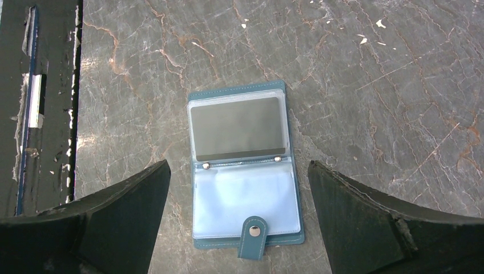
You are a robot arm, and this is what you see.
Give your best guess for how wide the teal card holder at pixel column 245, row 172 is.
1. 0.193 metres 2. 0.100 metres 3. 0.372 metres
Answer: 2.
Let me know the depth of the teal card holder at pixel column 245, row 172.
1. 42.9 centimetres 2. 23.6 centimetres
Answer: 2.
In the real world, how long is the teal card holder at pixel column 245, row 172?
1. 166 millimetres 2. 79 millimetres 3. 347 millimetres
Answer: 1.
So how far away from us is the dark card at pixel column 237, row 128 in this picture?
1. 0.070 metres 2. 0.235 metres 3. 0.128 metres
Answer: 2.
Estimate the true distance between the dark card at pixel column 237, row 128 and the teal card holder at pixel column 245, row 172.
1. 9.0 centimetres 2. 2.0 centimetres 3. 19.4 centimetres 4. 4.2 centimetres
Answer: 4.
